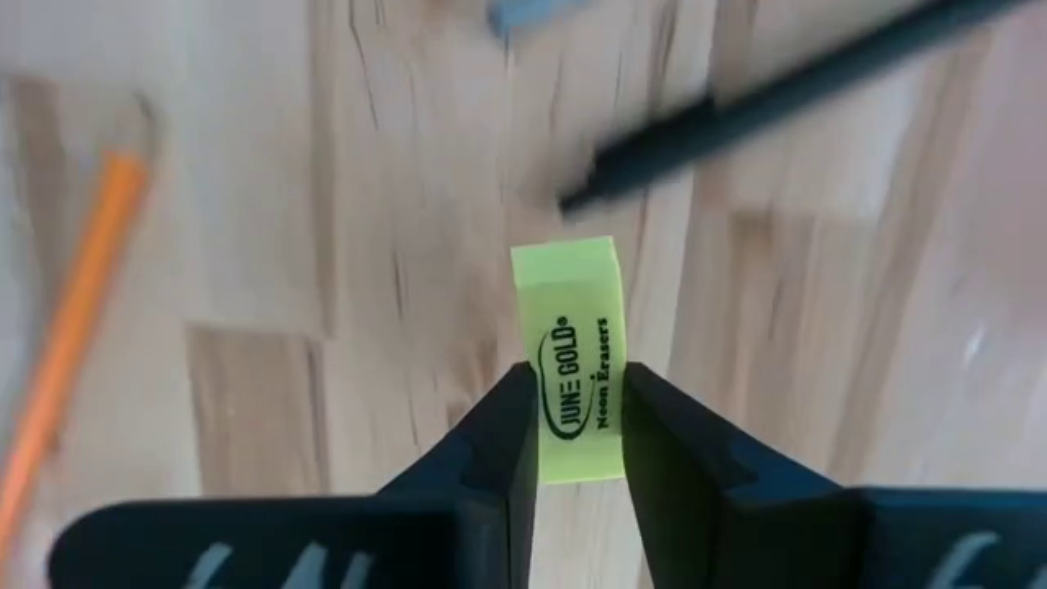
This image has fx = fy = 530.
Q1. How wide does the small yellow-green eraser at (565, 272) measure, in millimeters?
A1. approximately 18 mm

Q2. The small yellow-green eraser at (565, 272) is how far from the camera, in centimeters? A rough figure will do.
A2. approximately 10 cm

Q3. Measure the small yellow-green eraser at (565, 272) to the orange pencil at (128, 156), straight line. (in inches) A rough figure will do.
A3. approximately 5 in

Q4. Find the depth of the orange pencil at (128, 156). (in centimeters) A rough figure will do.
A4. approximately 14 cm

